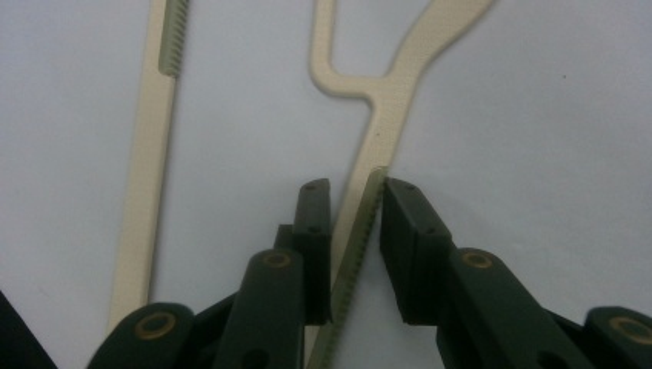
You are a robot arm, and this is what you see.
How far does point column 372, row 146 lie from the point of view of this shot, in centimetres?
Depth: 10.9 centimetres.
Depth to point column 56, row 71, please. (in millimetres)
About 117 millimetres from the camera.
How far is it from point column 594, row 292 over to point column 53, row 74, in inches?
~7.7 inches
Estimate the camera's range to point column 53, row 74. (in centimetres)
Roughly 11.7 centimetres.
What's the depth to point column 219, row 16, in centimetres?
It's 11.5 centimetres away.
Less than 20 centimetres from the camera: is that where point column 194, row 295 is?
yes
